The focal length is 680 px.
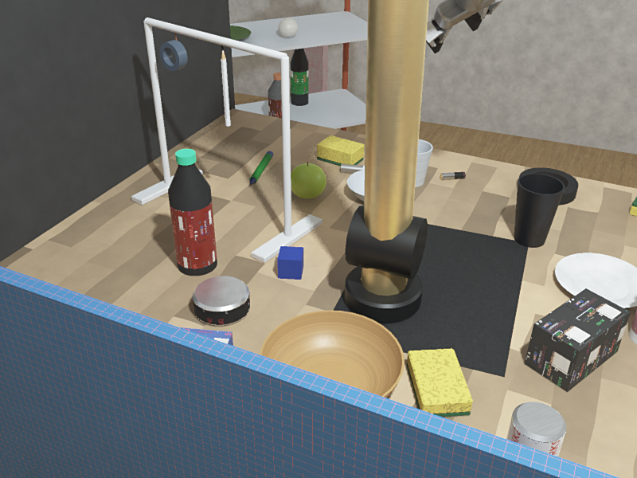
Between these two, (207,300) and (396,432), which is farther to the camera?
(207,300)

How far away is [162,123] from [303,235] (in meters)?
0.348

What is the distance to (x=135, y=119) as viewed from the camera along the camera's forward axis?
4.482 ft

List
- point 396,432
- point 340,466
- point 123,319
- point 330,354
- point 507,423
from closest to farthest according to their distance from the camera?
1. point 396,432
2. point 340,466
3. point 123,319
4. point 507,423
5. point 330,354

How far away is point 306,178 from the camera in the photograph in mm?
1278

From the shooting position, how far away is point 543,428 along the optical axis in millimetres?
671

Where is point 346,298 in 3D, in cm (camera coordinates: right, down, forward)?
(4.3, 9.1, 103.4)

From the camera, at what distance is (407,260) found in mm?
946

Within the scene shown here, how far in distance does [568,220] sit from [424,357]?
1.695ft

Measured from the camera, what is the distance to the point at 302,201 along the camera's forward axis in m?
1.311

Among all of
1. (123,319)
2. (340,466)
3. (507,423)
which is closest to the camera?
(340,466)

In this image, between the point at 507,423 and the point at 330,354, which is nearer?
the point at 507,423

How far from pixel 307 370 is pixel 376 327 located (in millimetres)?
110

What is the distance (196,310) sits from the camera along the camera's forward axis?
1003 mm

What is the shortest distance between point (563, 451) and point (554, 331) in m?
0.153

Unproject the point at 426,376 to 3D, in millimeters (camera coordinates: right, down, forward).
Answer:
(140, 179, 880)

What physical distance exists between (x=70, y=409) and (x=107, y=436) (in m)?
0.057

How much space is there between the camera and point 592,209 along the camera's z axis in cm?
129.7

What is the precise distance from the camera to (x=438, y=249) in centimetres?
117.5

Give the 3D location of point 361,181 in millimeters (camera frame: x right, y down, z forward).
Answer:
(85, -115, 1350)

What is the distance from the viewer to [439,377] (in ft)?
2.884

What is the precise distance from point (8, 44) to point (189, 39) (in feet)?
1.588
